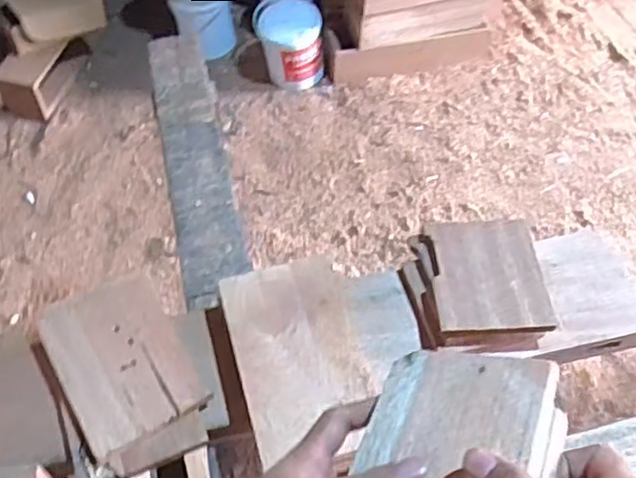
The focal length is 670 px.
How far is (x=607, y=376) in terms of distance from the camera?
1.447 meters

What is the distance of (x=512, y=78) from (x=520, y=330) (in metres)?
1.518

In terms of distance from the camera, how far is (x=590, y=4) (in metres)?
2.165

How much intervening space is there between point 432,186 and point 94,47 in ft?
3.537

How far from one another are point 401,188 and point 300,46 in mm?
474

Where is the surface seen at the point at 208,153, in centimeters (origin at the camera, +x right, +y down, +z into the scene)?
(-14.0, -11.0, 85.4)

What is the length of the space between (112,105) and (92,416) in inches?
59.02

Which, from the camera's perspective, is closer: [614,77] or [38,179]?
[38,179]

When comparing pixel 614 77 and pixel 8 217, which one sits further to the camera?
pixel 614 77

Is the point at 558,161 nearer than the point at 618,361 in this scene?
No

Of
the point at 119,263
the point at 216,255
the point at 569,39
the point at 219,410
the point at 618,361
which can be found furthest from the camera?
the point at 569,39

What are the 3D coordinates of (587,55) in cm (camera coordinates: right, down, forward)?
(82.8, -56.3, 204.9)

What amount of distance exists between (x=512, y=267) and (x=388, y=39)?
132.5 centimetres

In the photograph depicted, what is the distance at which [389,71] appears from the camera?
1.944m

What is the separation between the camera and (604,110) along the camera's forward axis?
6.290ft

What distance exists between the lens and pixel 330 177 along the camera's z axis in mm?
1794

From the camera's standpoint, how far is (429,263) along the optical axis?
2.204ft

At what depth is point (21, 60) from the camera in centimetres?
177.2

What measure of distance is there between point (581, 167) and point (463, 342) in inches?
52.87

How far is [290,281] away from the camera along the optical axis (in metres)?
0.647

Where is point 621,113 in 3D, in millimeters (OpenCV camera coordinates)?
(870, -359, 1914)

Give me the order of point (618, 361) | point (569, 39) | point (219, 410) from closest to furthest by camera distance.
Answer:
1. point (219, 410)
2. point (618, 361)
3. point (569, 39)

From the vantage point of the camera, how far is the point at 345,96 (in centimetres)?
192.6
